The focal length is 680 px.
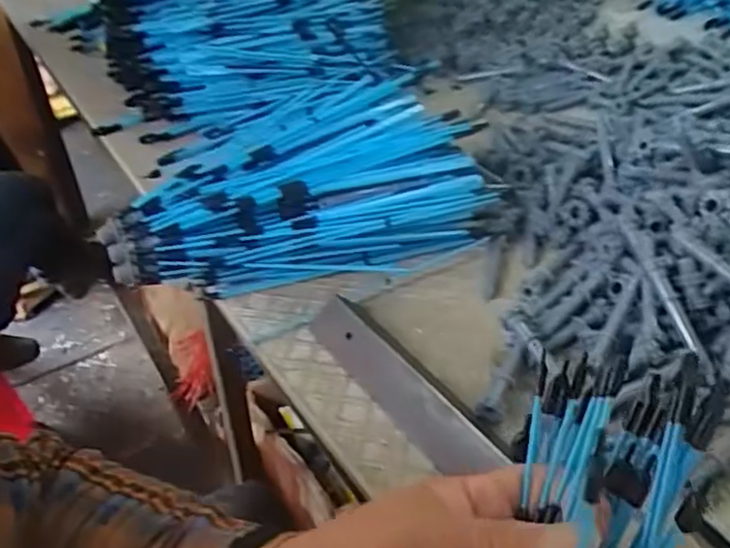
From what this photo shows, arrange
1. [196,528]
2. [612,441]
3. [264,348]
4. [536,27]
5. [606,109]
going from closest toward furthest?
[612,441] < [196,528] < [264,348] < [606,109] < [536,27]

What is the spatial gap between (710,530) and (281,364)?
0.963ft

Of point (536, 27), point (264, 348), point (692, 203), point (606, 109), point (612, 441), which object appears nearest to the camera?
point (612, 441)

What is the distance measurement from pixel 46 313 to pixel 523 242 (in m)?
1.37

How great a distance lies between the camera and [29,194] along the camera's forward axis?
4.153 feet

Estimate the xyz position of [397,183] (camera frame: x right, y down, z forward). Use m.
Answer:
(0.027, -0.076, 0.571)

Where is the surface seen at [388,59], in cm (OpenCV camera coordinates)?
(3.0, -26.7, 85.0)

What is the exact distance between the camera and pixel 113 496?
32.2 centimetres

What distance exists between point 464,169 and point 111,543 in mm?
403

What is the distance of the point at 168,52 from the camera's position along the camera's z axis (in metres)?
0.80

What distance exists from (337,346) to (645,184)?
310 millimetres

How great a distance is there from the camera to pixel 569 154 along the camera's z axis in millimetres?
685

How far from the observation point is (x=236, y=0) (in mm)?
854

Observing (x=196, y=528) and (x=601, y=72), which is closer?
(x=196, y=528)

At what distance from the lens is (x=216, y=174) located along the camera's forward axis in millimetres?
567

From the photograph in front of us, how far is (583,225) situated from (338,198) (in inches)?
8.75

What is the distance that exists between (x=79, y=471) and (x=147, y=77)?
56.5cm

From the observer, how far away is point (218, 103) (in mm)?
787

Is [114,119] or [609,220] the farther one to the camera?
[114,119]

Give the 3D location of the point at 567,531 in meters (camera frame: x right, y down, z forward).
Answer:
(0.062, 0.079, 0.208)

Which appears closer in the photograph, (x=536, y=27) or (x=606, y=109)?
(x=606, y=109)

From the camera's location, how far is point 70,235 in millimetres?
1443

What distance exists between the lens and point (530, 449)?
0.26m
